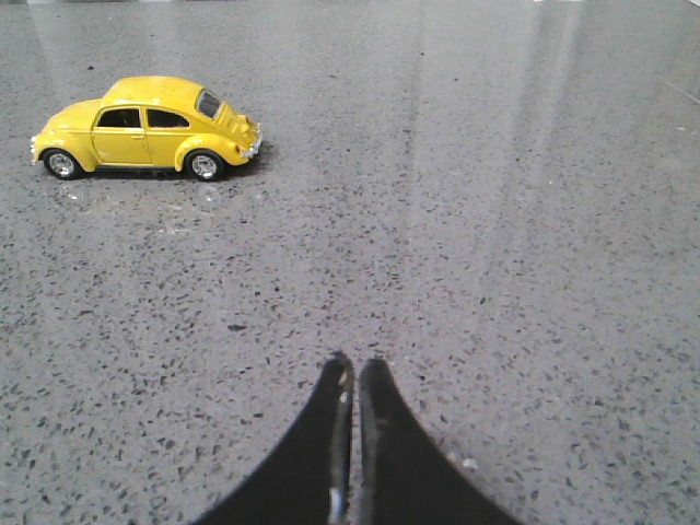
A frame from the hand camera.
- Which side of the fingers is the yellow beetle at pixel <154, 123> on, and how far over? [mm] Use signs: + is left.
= +93
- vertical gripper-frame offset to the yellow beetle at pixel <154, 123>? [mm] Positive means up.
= +38
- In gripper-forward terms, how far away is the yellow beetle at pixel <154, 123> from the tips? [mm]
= 164
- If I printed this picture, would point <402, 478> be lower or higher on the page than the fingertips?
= lower
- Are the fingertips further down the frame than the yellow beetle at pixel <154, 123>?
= yes
